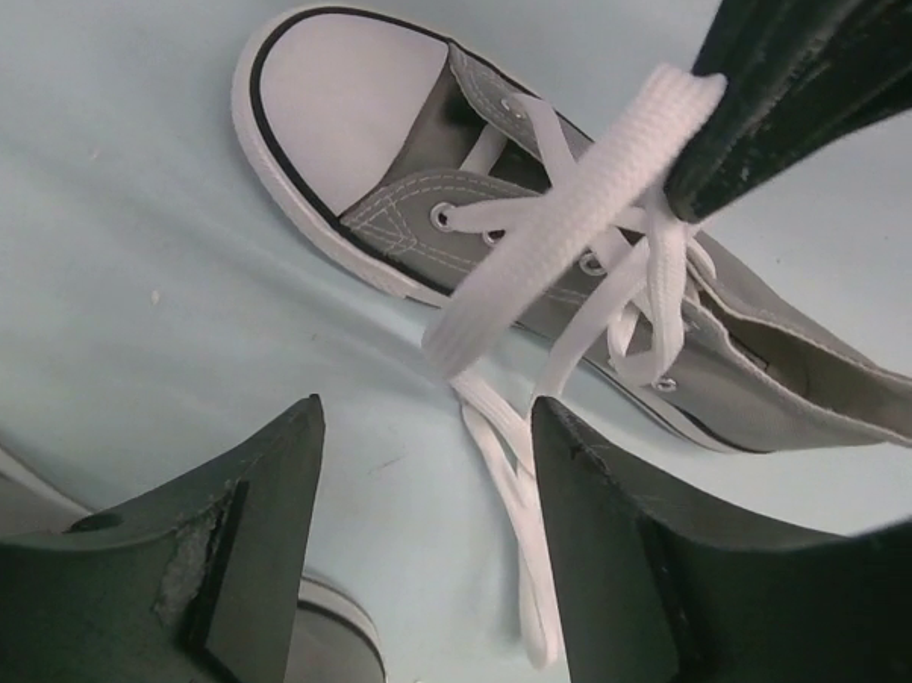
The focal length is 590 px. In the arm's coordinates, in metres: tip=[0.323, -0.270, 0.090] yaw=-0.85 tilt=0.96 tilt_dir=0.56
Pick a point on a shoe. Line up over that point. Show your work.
Shoe: at (402, 150)
Spot straight below the gripper: (382, 402)
Offset right in the picture ≈ -0.001 m
Offset up in the picture ≈ 0.079 m
Picture right, in the arm's axes = (cos(yaw), sin(yaw)) = (cos(-0.85), sin(-0.85)) = (0.660, -0.751)
Picture up, in the arm's axes = (-sin(yaw), cos(yaw)) = (0.751, 0.660)
Move = offset right × picture right + offset up × picture up = -0.001 × (0.660, -0.751) + 0.079 × (0.751, 0.660) = (0.059, 0.053) m
Target = tip + move = (0.323, -0.270) + (0.059, 0.053) = (0.382, -0.217) m
Length of the move = √(0.059² + 0.053²) = 0.079 m
Already lined up (within 0.02 m)? 0.079 ≥ 0.02, so no
